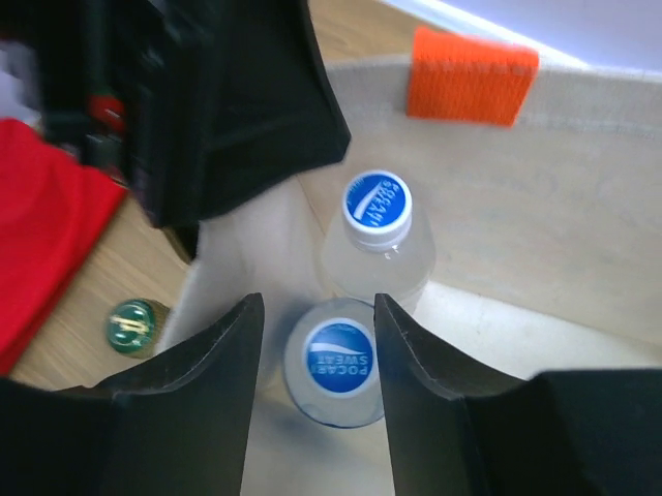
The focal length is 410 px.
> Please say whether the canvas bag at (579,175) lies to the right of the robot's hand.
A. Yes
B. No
A
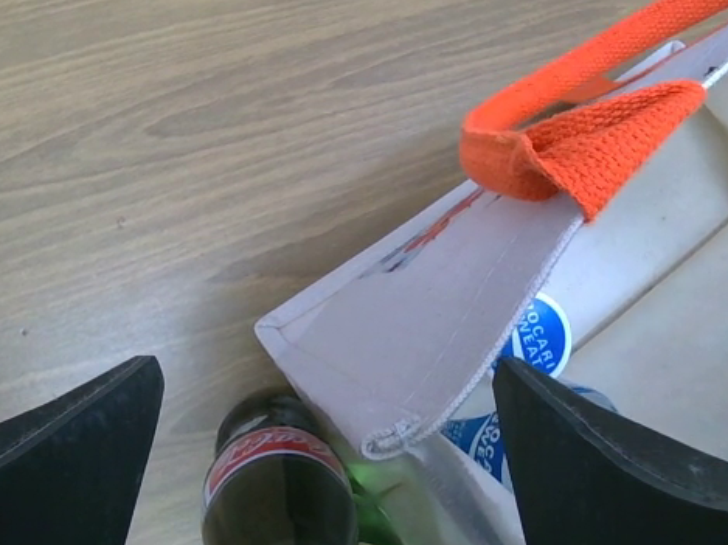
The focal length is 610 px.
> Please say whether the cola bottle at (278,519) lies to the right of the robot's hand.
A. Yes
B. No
B
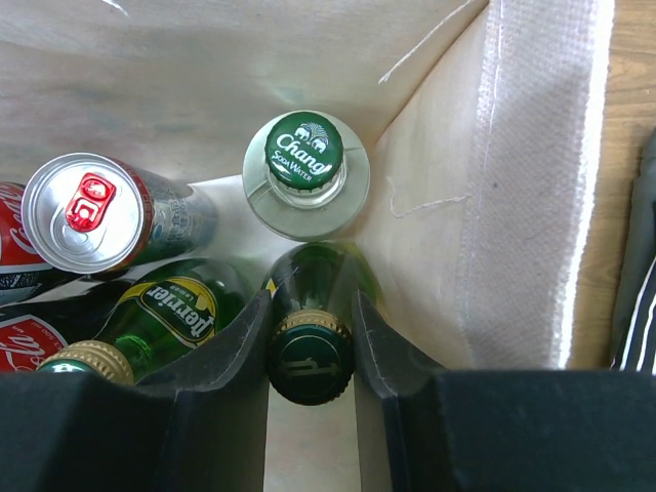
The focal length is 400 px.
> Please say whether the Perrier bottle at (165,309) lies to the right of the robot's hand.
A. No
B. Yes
A
